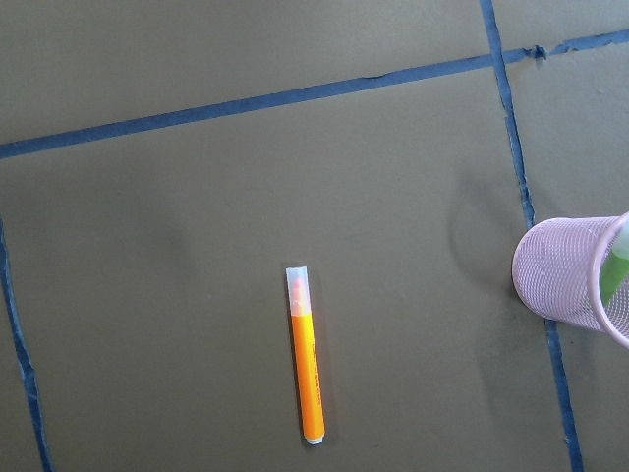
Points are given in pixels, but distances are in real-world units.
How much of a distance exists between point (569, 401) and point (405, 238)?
18.9cm

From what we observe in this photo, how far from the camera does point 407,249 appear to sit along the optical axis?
0.359 m

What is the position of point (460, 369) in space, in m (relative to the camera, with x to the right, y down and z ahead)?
(0.115, 0.103, 0.362)

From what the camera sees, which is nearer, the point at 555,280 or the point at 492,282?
the point at 555,280

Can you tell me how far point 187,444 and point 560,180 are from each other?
0.358 metres

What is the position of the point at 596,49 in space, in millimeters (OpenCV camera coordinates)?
(230, -155, 372)

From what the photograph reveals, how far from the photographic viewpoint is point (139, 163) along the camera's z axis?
1.124ft

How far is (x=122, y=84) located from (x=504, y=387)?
14.88 inches

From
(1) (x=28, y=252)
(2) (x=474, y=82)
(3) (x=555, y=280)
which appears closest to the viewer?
(3) (x=555, y=280)

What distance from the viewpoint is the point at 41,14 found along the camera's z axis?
0.337 m

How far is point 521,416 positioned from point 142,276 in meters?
0.316

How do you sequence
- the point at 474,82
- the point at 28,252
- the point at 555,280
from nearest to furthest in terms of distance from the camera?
the point at 555,280 < the point at 28,252 < the point at 474,82

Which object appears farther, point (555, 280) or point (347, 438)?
point (347, 438)

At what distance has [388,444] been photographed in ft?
1.169

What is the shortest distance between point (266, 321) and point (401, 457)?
0.151 m

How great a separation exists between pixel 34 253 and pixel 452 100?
1.110ft

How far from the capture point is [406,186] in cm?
35.9

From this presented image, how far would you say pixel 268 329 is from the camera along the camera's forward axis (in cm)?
35.0

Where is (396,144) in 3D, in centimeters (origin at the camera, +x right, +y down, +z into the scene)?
(6.4, -7.4, 35.8)

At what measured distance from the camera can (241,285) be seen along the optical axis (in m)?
0.348

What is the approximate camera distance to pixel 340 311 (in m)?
0.355

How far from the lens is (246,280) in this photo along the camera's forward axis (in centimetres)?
34.9

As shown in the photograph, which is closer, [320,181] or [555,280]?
[555,280]
